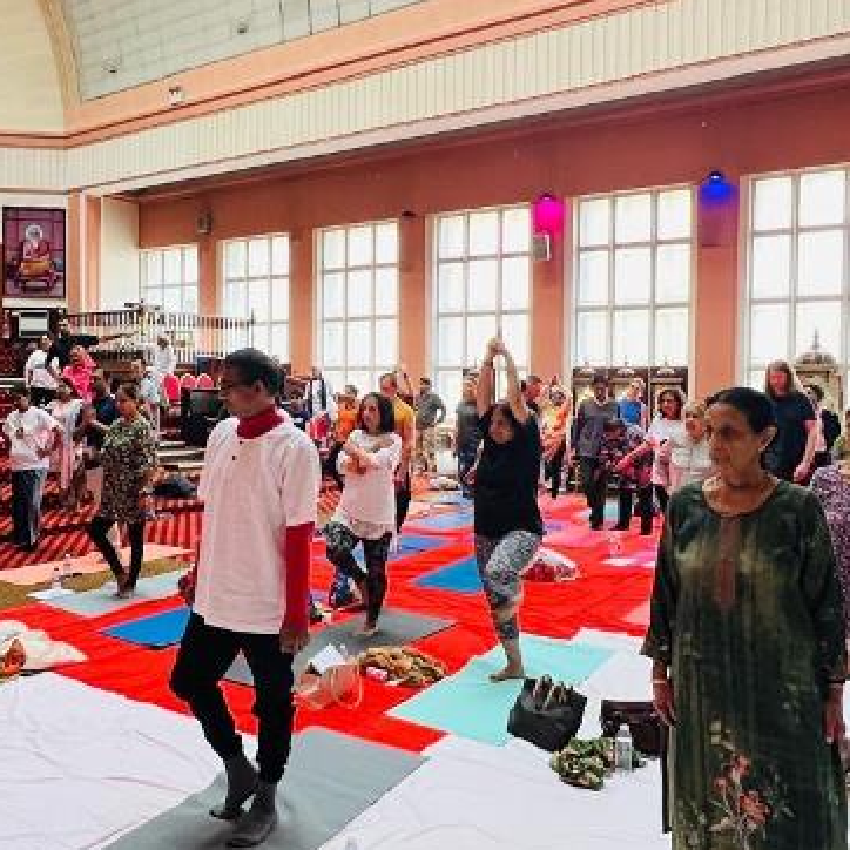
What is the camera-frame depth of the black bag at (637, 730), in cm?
411.3
